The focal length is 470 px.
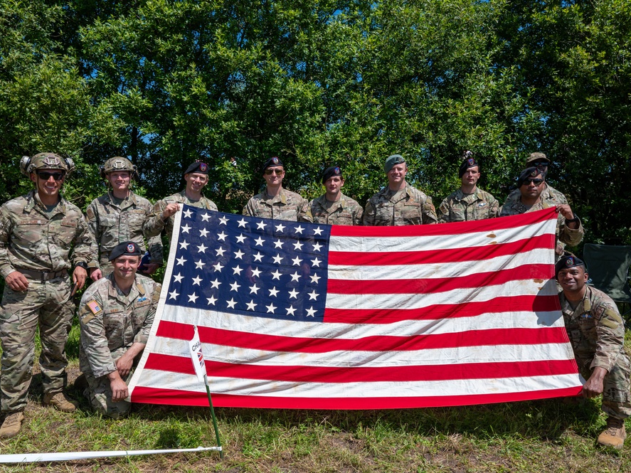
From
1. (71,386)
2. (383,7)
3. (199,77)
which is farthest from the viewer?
(383,7)

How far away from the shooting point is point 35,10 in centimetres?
736

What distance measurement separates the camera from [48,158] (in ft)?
13.9

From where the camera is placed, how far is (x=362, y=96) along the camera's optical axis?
772 cm

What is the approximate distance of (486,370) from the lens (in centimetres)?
411

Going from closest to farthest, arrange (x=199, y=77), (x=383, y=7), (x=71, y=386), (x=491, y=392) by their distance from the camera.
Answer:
1. (x=491, y=392)
2. (x=71, y=386)
3. (x=199, y=77)
4. (x=383, y=7)

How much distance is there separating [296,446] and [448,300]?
184 cm

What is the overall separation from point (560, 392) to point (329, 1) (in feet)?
21.7

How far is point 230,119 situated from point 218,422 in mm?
4607

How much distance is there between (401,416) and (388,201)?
2454 millimetres

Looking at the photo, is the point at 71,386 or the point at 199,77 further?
the point at 199,77

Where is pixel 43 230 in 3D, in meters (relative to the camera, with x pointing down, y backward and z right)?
(-0.05, -4.34, -2.51)

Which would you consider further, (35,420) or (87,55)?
(87,55)

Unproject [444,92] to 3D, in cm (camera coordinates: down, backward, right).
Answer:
(-250, -827, 225)

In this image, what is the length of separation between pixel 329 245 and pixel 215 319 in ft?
4.14

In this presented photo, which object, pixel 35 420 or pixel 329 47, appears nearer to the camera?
pixel 35 420

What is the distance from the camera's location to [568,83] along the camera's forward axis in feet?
25.5

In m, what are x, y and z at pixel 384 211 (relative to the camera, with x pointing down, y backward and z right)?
(-0.30, -5.62, 0.82)

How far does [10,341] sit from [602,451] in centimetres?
507

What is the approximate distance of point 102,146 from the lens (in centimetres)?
767

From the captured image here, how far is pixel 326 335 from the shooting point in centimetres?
427

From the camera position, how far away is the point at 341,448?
3.85 m

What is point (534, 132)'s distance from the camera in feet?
26.6
